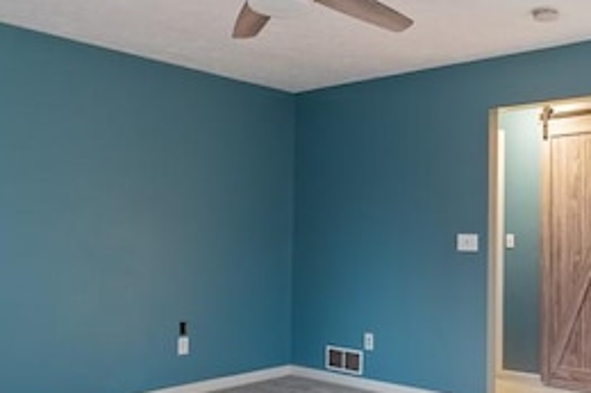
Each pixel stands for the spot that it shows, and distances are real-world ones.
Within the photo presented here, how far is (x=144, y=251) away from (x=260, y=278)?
1016mm

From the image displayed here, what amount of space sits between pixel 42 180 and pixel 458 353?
2888 millimetres

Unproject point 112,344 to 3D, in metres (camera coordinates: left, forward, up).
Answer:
(1.17, 4.71, -1.00)

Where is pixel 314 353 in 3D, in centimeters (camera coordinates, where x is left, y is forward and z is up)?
(-18, 547, -131)

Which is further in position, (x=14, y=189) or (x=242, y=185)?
(x=242, y=185)

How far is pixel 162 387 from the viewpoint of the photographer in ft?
16.1

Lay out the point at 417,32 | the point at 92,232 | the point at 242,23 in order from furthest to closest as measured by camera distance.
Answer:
the point at 92,232, the point at 417,32, the point at 242,23

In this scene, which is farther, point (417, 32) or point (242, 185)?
point (242, 185)

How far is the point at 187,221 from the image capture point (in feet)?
16.9

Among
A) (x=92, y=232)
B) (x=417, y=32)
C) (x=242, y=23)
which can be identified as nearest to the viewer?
(x=242, y=23)

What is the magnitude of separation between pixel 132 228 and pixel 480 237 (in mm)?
2393

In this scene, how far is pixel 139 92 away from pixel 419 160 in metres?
1.99

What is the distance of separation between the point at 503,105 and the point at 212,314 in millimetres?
2676

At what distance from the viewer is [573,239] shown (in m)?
4.81

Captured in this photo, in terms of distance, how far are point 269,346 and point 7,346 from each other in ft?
6.39

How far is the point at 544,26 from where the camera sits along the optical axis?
364 cm

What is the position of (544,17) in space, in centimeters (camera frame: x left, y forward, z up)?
(-136, 348, 98)

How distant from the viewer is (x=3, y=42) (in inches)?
172

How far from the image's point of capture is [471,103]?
451cm

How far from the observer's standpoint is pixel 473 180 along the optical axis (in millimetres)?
4472

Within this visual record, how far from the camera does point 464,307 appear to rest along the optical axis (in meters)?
4.43

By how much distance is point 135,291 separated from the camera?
4.84 metres
